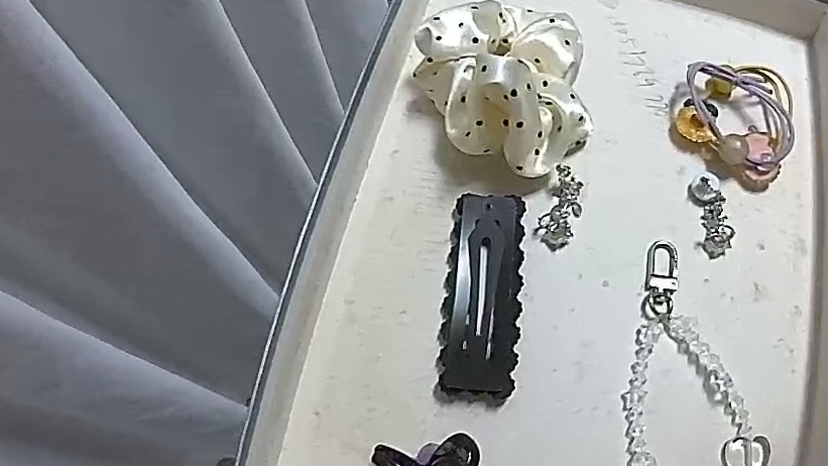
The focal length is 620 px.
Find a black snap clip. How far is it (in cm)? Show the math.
Location: (479, 297)
Edge pixels: (445, 296), (519, 301)
Apparent span = √((519 − 445)² + (301 − 296)²) = 74 px
True span ≈ 2.9 cm
Distance = focal length × true span / apparent span = 620 × 2.9 / 74 = 24.3 cm
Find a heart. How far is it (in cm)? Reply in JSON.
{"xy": [747, 458], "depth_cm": 22.1}
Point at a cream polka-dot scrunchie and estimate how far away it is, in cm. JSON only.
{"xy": [501, 87], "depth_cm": 20.3}
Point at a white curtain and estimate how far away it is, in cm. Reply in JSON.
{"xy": [13, 87], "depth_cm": 21.4}
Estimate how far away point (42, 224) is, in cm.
29.8
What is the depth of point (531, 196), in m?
0.254
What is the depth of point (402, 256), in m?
0.251
